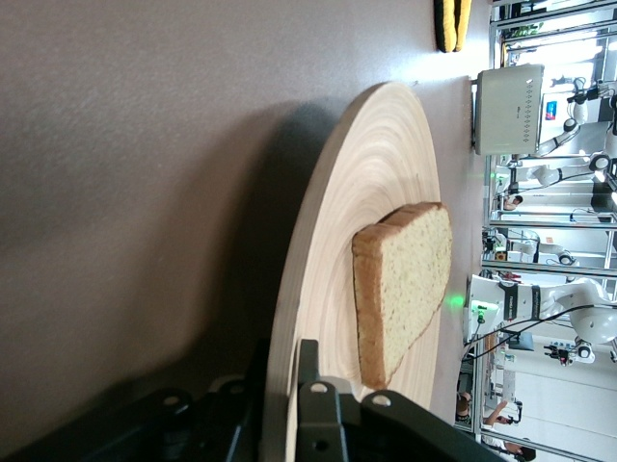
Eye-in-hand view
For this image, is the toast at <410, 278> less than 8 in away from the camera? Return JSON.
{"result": false}
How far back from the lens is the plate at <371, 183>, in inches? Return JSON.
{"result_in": 9.4}
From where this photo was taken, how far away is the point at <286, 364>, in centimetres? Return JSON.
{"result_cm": 12.1}
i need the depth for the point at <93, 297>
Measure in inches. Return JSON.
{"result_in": 4.2}
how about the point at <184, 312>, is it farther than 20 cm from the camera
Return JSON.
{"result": false}
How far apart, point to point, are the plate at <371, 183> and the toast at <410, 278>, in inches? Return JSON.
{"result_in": 3.2}
